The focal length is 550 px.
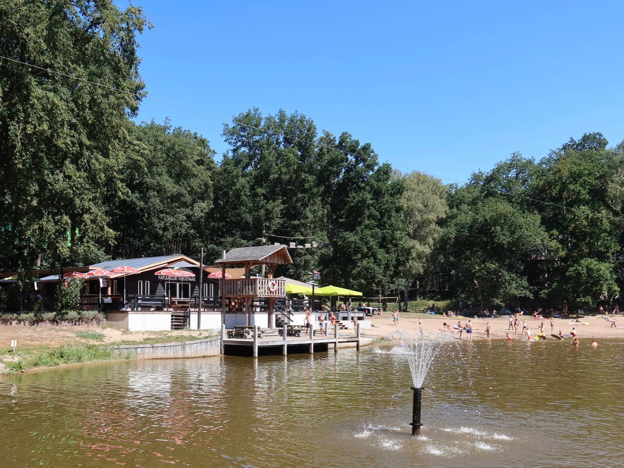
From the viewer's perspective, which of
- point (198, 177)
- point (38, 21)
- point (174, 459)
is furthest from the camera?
point (198, 177)

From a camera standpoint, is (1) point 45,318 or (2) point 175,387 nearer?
(2) point 175,387

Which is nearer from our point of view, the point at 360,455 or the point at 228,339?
the point at 360,455

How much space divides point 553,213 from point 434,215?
13.4 metres

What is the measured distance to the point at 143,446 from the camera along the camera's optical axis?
1252 centimetres

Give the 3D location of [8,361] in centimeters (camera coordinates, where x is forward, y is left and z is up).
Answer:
(2214, 1211, -508)

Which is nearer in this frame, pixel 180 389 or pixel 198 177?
pixel 180 389

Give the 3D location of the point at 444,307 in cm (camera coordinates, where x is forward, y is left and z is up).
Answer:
(6619, -1579, -878)

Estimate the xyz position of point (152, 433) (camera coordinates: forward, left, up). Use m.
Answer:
(13.58, 3.90, -4.88)

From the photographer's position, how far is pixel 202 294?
39.0 m

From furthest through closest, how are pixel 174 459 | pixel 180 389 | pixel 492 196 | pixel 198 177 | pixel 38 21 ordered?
pixel 492 196 > pixel 198 177 > pixel 38 21 > pixel 180 389 > pixel 174 459

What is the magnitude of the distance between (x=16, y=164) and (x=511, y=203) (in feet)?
198

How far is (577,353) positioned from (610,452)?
77.4ft

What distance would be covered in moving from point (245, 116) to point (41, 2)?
38414 mm

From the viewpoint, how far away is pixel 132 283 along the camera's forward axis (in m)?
35.8

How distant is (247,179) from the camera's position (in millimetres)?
58156

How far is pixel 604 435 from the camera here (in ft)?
45.6

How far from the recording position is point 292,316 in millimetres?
38094

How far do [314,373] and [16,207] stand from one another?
16983 mm

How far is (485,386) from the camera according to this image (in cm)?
2120

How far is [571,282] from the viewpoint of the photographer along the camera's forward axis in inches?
2266

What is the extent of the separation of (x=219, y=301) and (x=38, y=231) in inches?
573

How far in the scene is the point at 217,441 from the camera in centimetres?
1297
